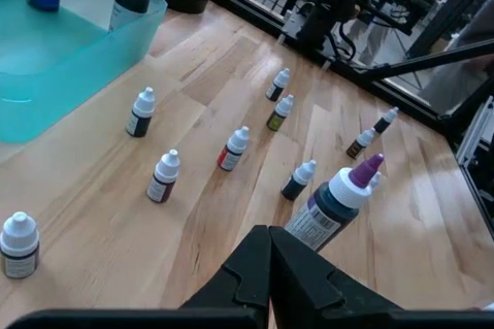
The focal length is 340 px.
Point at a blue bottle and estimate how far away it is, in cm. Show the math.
Position in the image: (327, 212)
Endpoints: (323, 182), (356, 215)
Apparent size = √((356 - 323)² + (215 - 182)²) = 47 px
Physical size ≈ 3.3 cm
Depth = focal length · physical size / apparent size = 340 · 3.3 / 47 = 23.9 cm
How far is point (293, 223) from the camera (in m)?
0.267
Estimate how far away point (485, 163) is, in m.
0.622
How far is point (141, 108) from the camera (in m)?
0.292
